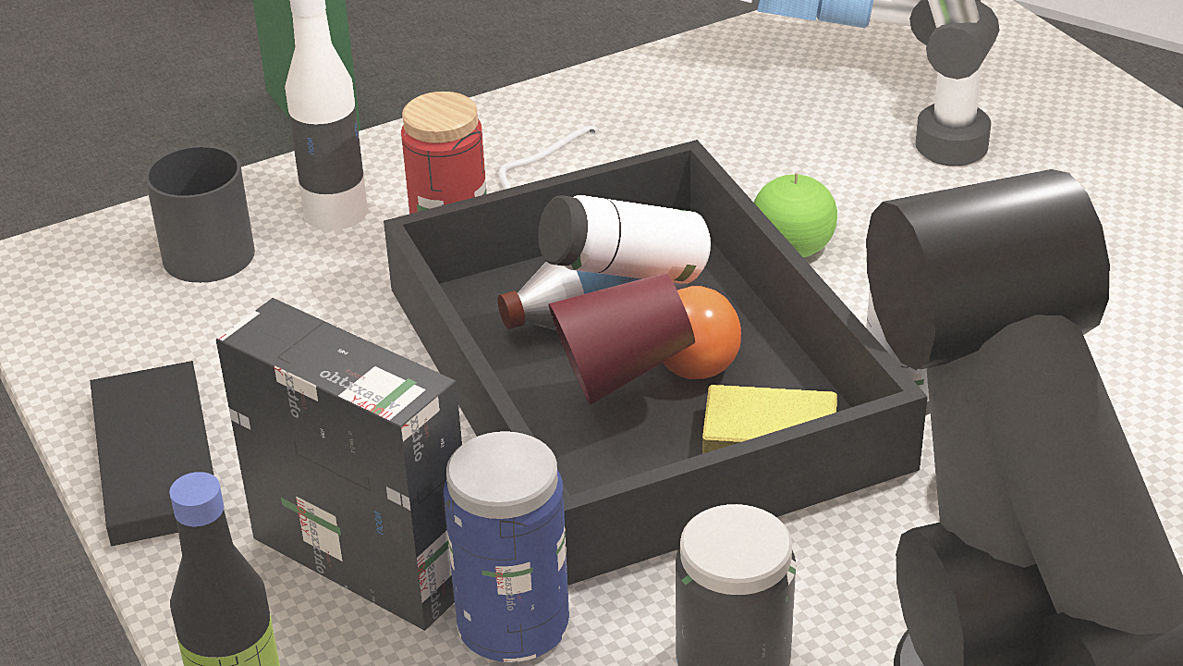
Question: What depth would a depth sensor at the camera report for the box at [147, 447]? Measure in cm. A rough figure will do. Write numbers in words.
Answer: One hundred forty-nine centimetres.

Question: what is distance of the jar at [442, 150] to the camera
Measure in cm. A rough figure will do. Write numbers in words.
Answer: One hundred sixty-two centimetres.

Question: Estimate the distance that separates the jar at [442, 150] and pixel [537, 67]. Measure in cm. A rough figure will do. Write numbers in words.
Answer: One hundred ninety centimetres.

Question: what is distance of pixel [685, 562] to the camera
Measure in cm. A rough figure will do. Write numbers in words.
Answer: One hundred twenty-five centimetres.

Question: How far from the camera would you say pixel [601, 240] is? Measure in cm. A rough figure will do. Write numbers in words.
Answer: One hundred fifty centimetres.

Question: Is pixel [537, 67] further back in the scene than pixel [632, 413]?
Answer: Yes.

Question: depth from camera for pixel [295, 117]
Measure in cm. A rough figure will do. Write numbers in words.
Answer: One hundred sixty-nine centimetres.

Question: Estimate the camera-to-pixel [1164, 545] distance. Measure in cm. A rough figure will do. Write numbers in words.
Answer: One hundred fourteen centimetres.

